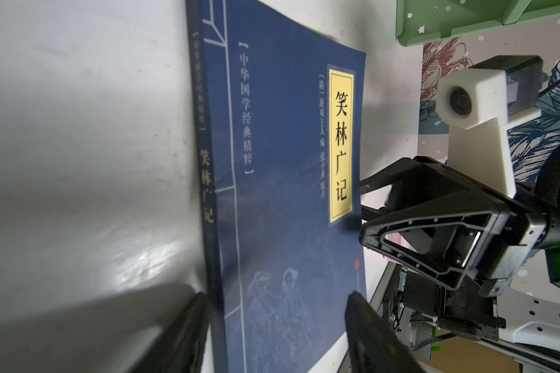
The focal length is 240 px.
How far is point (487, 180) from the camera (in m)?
0.184
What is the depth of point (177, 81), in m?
0.083
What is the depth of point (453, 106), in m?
0.171
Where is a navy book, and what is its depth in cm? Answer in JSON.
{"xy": [278, 81], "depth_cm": 11.3}
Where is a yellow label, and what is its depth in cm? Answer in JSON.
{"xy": [341, 80], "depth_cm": 15.9}
